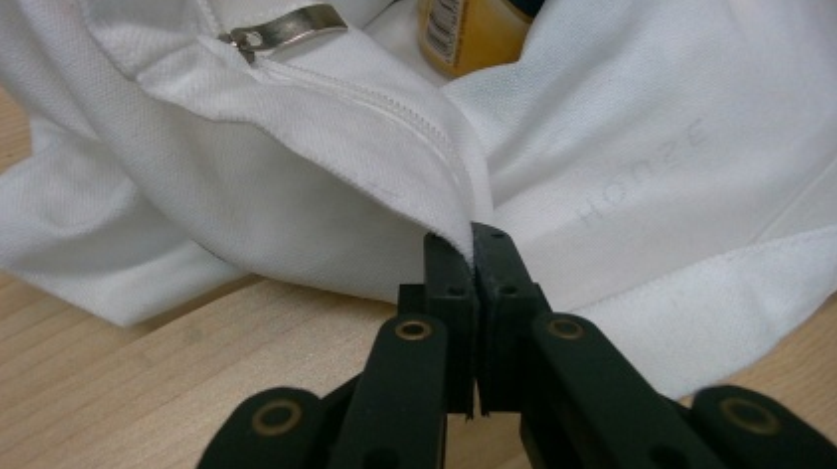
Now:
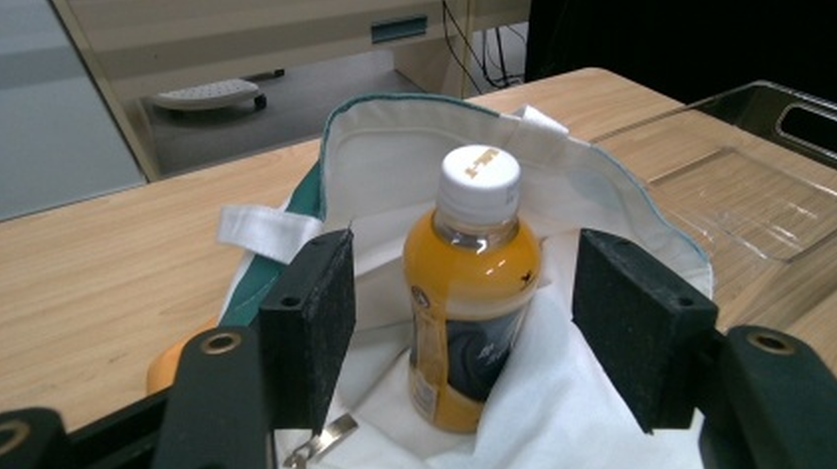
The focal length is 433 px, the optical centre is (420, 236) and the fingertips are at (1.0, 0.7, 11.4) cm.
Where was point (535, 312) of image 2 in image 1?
out of view
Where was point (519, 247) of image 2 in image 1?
out of view
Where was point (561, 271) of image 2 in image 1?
out of view
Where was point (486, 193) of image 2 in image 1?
out of view
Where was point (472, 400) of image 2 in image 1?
[515, 17]
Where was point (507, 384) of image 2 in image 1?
out of view
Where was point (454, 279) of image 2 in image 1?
out of view
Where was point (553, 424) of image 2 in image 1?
[644, 38]
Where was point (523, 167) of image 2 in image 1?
out of view
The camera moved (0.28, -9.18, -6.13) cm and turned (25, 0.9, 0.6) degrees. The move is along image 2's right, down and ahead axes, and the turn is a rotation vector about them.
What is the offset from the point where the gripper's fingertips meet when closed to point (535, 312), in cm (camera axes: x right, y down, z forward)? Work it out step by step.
Same point in image 1: out of view, so can't triangulate
Depth by eye ≈ 23.5 cm
Right of the camera = (x - centre x) · depth / focal length = (535 - 420) · 23.5 / 433 = 6.2 cm
Down from the camera = (y - centre y) · depth / focal length = (312 - 236) · 23.5 / 433 = 4.1 cm
From the fingertips = (right, down, depth) - fingertips = (6.2, 4.1, 23.5) - (1.0, 0.7, 11.4) = (5.2, 3.4, 12.1) cm
Between the fingers? no
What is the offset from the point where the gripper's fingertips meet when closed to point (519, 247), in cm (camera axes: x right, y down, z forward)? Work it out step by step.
Same point in image 1: out of view, so can't triangulate
Depth by eye ≈ 17.3 cm
Right of the camera = (x - centre x) · depth / focal length = (519 - 420) · 17.3 / 433 = 4.0 cm
Down from the camera = (y - centre y) · depth / focal length = (247 - 236) · 17.3 / 433 = 0.4 cm
From the fingertips = (right, down, depth) - fingertips = (4.0, 0.4, 17.3) - (1.0, 0.7, 11.4) = (3.0, -0.3, 5.9) cm
Between the fingers? no
